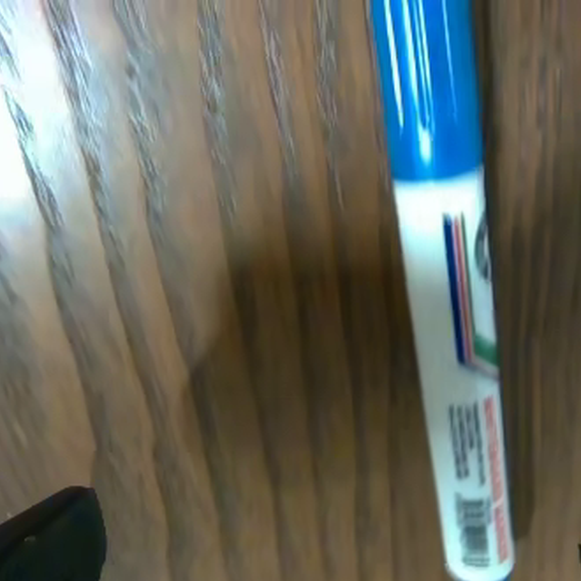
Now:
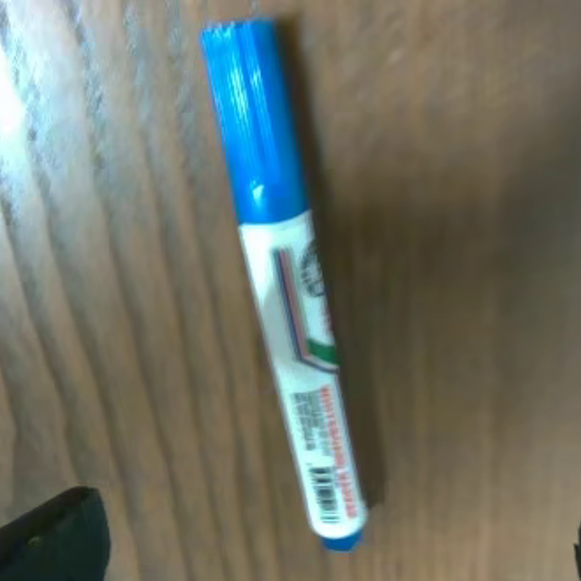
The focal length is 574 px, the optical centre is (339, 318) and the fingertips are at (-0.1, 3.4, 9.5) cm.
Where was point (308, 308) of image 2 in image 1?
[479, 296]
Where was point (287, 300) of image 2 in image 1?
[454, 284]
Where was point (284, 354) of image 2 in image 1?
[442, 356]
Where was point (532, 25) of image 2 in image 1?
out of view
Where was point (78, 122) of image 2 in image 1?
[187, 55]
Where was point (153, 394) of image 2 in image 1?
[261, 404]
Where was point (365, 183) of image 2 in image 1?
[546, 131]
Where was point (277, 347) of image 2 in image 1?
[428, 345]
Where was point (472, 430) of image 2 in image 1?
out of view
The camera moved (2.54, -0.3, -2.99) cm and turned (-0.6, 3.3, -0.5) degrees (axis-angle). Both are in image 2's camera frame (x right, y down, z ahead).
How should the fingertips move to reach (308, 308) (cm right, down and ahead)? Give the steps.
Match in image 1: (479, 296)
Lens distortion: small
Without the rotation = (479, 296) rotated by (0.6, -3.3, 0.5) degrees = (445, 291)
Disparity in x = 445 - 308 = 137 px
Pixels from centre = 445 - 339 = 106 px
Depth = (focal length · move right - pixels from centre · move ahead) / disparity = (574 · 2.54 - 106 · (-2.99)) / 137 = (1457.96 - (-316.94)) / 137 = 1774.9 / 137 = 13.0 cm
Right of the camera = (x - centre x) · depth / focal length = (308 - 339) · 13.0 / 574 = -0.7 cm
Down from the camera = (y - centre y) · depth / focal length = (308 - 318) · 13.0 / 574 = -0.2 cm
From the fingertips = (right, down, depth) - fingertips = (-0.7, -0.2, 13.0) - (-0.1, 3.4, 9.5) = (-0.6, -3.6, 3.5) cm
Between the fingers? no
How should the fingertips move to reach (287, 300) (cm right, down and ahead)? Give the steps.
Match in image 1: (454, 284)
Lens distortion: small
Without the rotation = (454, 284) rotated by (0.6, -3.3, 0.5) degrees = (420, 279)
Disparity in x = 420 - 287 = 133 px
Pixels from centre = 420 - 339 = 81 px
Depth = (focal length · move right - pixels from centre · move ahead) / disparity = (574 · 2.54 - 81 · (-2.99)) / 133 = (1457.96 - (-242.19)) / 133 = 1700.15 / 133 = 12.8 cm
Right of the camera = (x - centre x) · depth / focal length = (287 - 339) · 12.8 / 574 = -1.2 cm
Down from the camera = (y - centre y) · depth / focal length = (300 - 318) · 12.8 / 574 = -0.4 cm
From the fingertips = (right, down, depth) - fingertips = (-1.2, -0.4, 12.8) - (-0.1, 3.4, 9.5) = (-1.1, -3.8, 3.3) cm
Between the fingers? no
